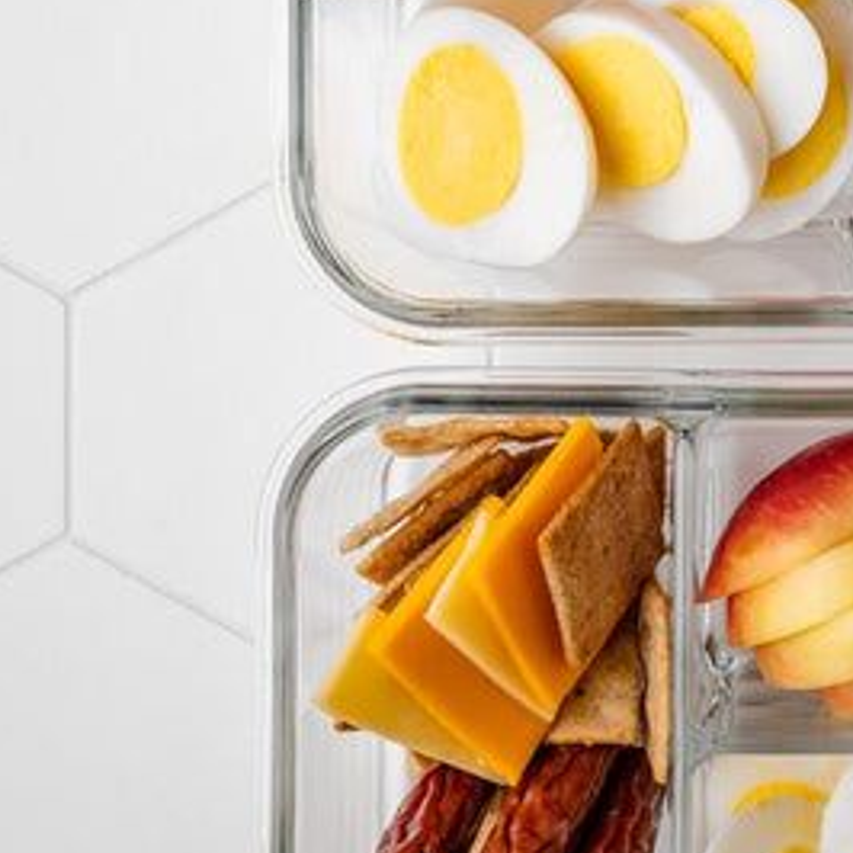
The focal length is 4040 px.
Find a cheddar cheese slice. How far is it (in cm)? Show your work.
Position in the image: (517, 585)
Opposite edges: (495, 684), (575, 421)
Size in pixels = √((575 − 495)² + (684 − 421)²) = 275 px
Real size ≈ 5.4 cm
Distance from the camera = focal length × real size ÷ size in pixels = 4040 × 5.4 ÷ 275 = 79.3 cm
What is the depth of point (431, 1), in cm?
81.6
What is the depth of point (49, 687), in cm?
89.2
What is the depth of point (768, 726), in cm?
83.0
